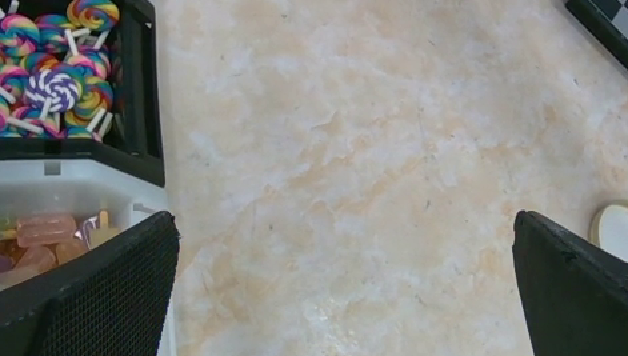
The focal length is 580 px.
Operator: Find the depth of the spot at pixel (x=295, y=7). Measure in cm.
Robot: ~43.9 cm.
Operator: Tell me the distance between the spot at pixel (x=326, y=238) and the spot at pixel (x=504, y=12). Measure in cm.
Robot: ~29.2 cm.
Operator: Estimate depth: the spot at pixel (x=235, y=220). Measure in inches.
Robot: ~14.5 in.
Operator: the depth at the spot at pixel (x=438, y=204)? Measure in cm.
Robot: ~42.6 cm.
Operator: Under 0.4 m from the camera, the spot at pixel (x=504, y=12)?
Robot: No.
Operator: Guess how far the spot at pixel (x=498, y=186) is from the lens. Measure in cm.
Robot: ~45.1 cm.
